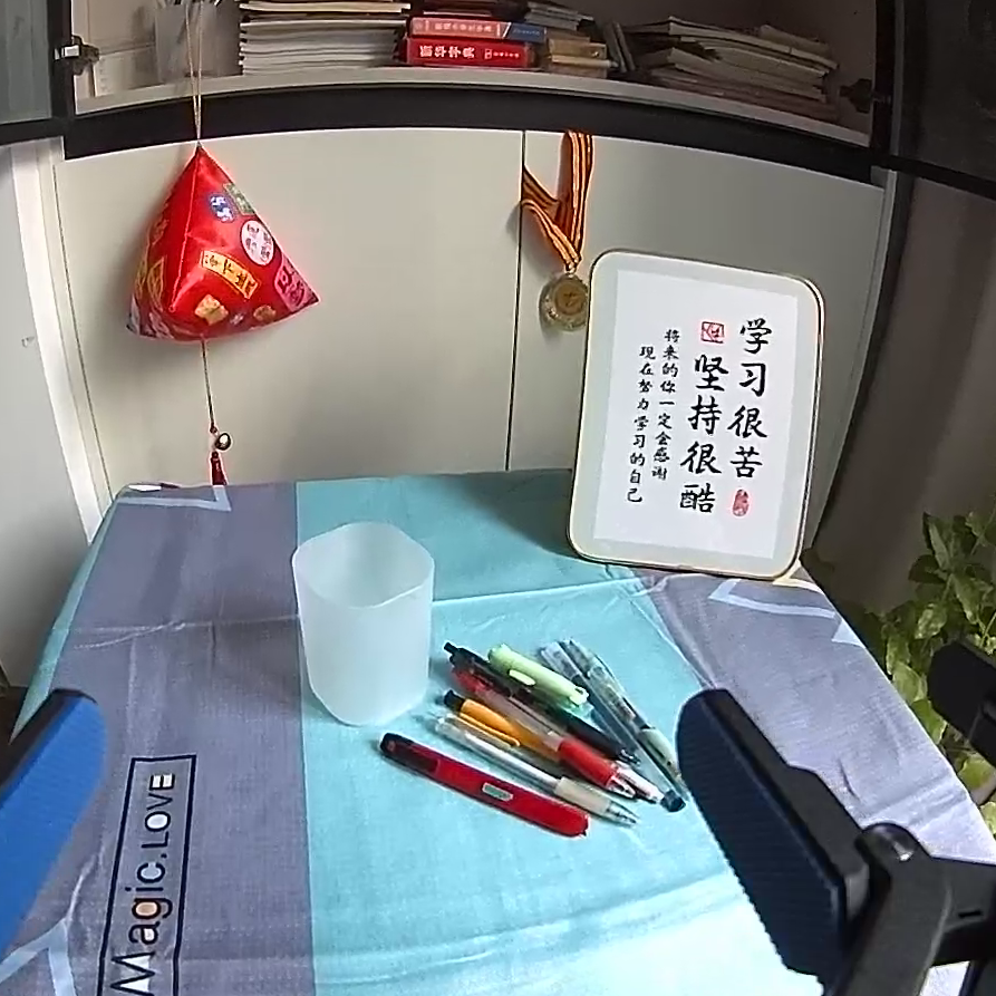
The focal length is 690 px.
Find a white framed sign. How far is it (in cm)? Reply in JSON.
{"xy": [695, 432], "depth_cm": 49.1}
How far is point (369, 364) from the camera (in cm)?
79.3
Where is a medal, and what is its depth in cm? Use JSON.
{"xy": [564, 298], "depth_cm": 75.5}
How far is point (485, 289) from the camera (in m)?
0.754
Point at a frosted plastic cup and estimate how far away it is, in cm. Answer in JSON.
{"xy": [364, 624], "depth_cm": 34.3}
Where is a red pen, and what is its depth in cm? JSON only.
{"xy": [483, 785], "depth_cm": 34.1}
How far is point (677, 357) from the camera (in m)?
0.488
